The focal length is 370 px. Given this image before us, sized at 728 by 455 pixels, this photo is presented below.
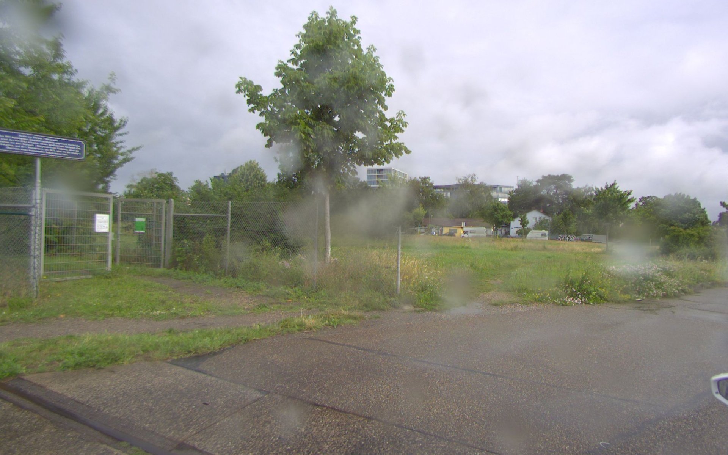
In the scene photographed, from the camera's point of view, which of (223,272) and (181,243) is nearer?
(223,272)

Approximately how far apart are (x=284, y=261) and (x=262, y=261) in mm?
556

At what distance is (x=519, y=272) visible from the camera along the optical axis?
11.2 m

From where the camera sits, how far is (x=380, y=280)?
767 centimetres

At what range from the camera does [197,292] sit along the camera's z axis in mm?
7837

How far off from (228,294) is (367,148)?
5.52m

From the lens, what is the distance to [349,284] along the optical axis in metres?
8.53

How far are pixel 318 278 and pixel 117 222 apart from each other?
6923 mm

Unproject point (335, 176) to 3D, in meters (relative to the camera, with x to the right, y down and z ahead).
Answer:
(-0.86, -1.40, 10.22)

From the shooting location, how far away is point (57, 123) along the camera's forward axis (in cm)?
1016

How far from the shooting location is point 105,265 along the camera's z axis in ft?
36.8

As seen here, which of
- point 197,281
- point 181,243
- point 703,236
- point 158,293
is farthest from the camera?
point 703,236

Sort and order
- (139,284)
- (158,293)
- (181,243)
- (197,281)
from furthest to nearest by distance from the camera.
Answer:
(181,243)
(197,281)
(139,284)
(158,293)

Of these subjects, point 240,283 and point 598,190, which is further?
point 598,190

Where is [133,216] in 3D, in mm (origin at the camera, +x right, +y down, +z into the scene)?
(-8579, -481, 13739)

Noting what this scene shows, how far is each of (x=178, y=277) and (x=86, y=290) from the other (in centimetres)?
219

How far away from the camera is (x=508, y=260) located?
53.1 feet

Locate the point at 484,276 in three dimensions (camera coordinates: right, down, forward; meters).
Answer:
(3.65, 1.38, 11.59)

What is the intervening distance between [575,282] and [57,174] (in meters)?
17.4

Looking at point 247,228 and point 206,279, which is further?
point 247,228

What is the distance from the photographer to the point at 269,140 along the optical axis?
31.5 ft

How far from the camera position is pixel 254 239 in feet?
36.2

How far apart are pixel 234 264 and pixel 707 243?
26.6 metres
